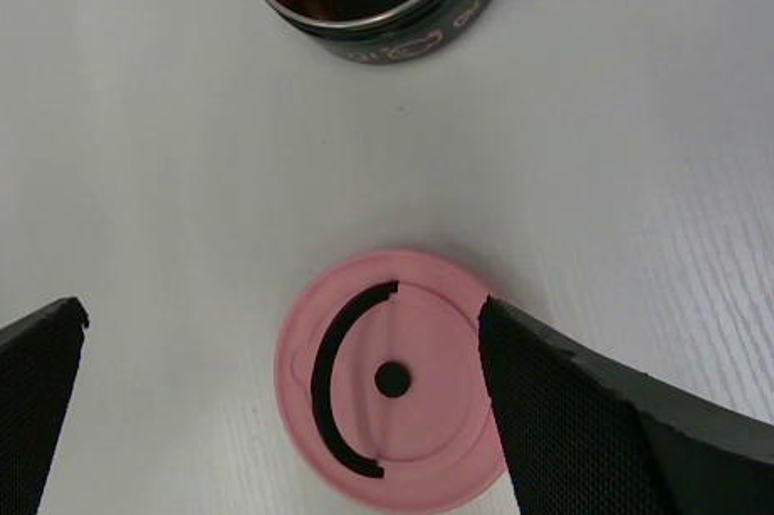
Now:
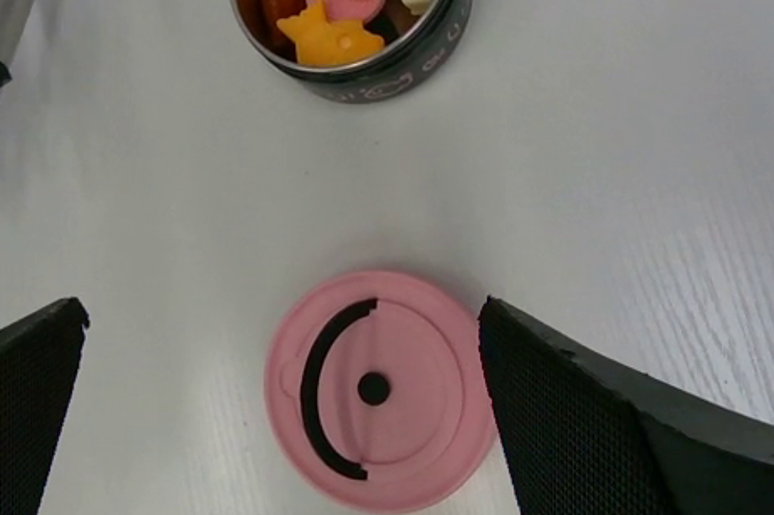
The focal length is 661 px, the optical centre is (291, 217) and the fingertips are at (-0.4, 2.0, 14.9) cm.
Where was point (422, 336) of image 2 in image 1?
[447, 323]
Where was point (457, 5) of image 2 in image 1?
out of view
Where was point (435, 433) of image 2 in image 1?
[461, 429]
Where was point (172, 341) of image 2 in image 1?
[177, 321]
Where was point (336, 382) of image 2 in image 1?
[351, 372]
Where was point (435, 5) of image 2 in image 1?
out of view
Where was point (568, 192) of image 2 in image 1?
[617, 165]
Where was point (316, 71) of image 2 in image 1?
[333, 26]
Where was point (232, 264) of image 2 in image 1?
[241, 240]
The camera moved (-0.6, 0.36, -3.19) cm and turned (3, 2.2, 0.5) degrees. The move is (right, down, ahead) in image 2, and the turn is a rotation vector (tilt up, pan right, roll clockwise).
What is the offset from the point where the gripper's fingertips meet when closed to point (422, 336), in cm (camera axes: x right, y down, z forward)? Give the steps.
In image 1: (447, 323)
Lens distortion: small
With the camera's turn undone = (447, 323) rotated by (-3, -2.2, -0.5) degrees = (423, 357)
Shift in y = 357 − 336 = 21 px
Pixels from centre = 357 − 217 = 140 px
Depth = (focal length × move down − pixels from centre × move ahead) ÷ shift = (661 × 0.36 − 140 × (-3.19)) ÷ 21 = (237.96 − (-446.6)) ÷ 21 = 684.56 ÷ 21 = 32.6 cm
Right of the camera = (x − centre x) × depth ÷ focal length = (422 − 291) × 32.6 ÷ 661 = 6.5 cm
Down from the camera = (y − centre y) × depth ÷ focal length = (336 − 217) × 32.6 ÷ 661 = 5.9 cm
Offset = (right, down, depth) − fingertips = (6.5, 5.9, 32.6) − (-0.4, 2.0, 14.9) = (6.9, 3.9, 17.7) cm
Between the fingers? no
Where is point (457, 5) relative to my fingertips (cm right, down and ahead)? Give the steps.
In image 1: out of view, so can't triangulate
Estimated depth ≈ 31.9 cm
Right of the camera = (x − centre x) × depth ÷ focal length = (457 − 291) × 31.9 ÷ 661 = 8.0 cm
Down from the camera = (y − centre y) × depth ÷ focal length = (5 − 217) × 31.9 ÷ 661 = -10.2 cm
Offset = (right, down, depth) − fingertips = (8.0, -10.2, 31.9) − (-0.4, 2.0, 14.9) = (8.4, -12.2, 17.0) cm
Between the fingers? no
